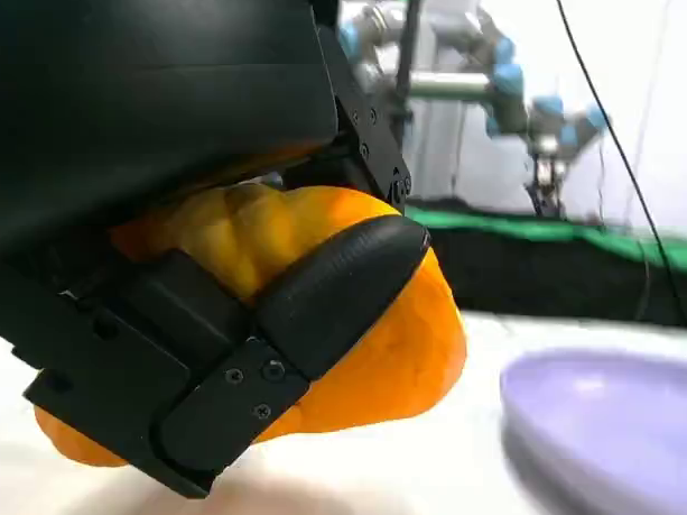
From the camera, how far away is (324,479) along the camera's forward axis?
153mm

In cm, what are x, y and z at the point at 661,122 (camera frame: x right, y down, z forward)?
(120.6, -51.2, 165.5)

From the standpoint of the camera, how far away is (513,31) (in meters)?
1.587

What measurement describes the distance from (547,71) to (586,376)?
65.90 inches

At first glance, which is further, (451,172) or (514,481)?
(451,172)

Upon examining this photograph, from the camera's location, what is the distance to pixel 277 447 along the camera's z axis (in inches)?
6.77

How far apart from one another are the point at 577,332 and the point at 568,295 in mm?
324

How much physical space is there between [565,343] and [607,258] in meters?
0.424

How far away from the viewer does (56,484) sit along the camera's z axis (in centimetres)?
13.6

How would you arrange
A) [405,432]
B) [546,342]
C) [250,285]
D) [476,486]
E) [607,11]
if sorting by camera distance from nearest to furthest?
[250,285]
[476,486]
[405,432]
[546,342]
[607,11]

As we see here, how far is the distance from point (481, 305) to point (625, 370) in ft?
1.663

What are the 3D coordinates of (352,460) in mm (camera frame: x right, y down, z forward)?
(3, 78, 167)

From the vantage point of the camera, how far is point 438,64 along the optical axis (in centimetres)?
152.4

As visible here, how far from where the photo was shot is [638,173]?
1.664 metres

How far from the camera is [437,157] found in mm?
1647

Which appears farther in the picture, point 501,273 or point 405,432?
point 501,273

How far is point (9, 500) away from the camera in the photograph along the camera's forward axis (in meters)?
0.126
